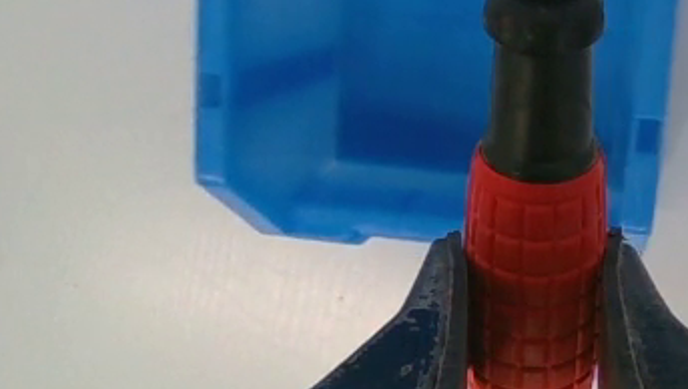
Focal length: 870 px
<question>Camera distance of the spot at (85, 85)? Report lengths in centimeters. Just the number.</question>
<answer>43.4</answer>
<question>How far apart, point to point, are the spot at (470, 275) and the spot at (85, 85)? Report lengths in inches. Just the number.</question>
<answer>13.4</answer>
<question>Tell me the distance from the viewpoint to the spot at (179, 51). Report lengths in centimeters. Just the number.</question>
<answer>41.8</answer>
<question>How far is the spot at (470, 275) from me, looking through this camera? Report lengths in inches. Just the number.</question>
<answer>5.0</answer>
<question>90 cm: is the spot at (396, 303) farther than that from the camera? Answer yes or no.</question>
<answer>No</answer>
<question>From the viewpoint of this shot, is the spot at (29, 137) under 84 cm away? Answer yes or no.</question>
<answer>Yes</answer>
